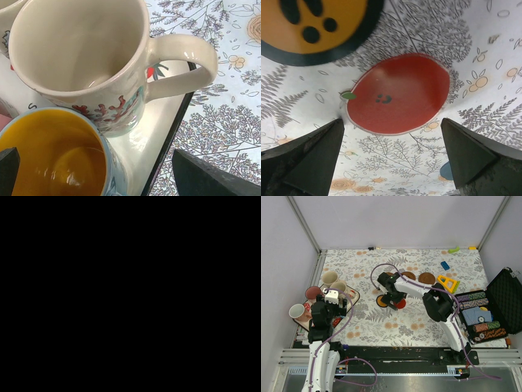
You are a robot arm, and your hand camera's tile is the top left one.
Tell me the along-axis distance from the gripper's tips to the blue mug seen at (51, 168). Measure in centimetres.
5.3 centimetres more.
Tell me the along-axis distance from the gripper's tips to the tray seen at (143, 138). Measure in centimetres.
8.3 centimetres more.
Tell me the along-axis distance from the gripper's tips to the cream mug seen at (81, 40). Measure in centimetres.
12.3 centimetres more.
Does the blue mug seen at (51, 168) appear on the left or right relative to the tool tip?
For the blue mug seen at (51, 168), it's left.
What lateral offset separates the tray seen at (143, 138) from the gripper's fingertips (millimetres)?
Probably 50 millimetres to the right.
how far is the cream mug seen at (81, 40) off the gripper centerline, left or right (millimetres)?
That's 12 millimetres to the left.
